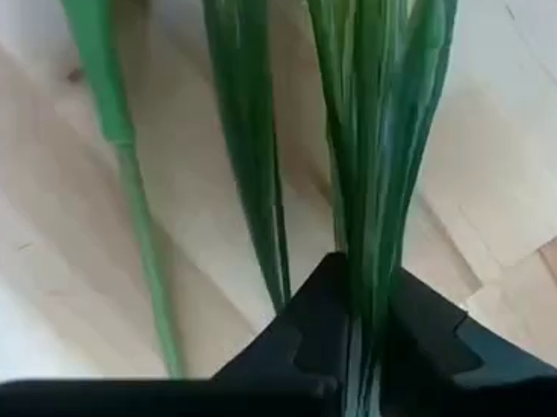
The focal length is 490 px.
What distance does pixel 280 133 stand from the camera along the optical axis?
0.12 metres

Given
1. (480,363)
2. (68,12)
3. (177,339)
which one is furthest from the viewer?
(177,339)

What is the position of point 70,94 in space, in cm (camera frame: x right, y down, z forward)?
(-5.1, -2.8, 12.5)

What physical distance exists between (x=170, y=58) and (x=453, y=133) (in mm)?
73

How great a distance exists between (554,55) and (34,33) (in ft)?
0.42

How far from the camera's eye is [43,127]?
0.418 feet

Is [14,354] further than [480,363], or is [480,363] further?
[14,354]

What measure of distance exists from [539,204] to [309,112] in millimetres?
67

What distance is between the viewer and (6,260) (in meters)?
0.14

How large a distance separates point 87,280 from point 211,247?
1.40 inches

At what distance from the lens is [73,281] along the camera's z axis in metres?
0.14

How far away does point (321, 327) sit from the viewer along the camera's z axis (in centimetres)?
7.1

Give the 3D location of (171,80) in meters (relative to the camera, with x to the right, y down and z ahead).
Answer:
(-0.026, -0.031, 0.123)

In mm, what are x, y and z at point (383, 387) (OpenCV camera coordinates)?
(19, 32, 87)

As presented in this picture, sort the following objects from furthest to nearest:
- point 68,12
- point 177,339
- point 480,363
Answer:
1. point 177,339
2. point 68,12
3. point 480,363

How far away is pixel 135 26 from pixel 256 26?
2.9cm

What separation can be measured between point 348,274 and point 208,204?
0.168 ft

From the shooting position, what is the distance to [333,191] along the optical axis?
0.12m

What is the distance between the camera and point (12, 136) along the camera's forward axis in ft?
0.42

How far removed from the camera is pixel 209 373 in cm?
14.7

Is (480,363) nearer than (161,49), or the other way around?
(480,363)

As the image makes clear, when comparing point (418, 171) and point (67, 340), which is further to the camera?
point (67, 340)

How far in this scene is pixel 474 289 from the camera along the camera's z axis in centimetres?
13.5
